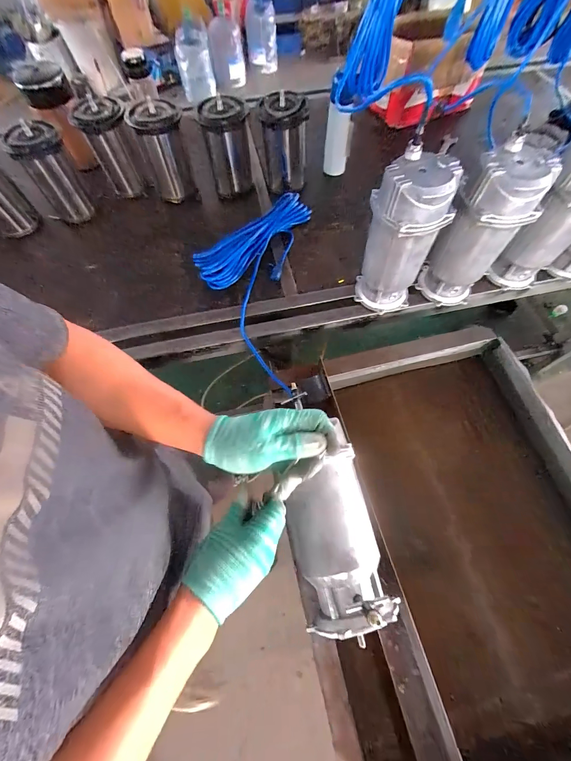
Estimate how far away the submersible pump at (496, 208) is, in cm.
63.0
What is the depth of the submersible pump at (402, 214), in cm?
63.0
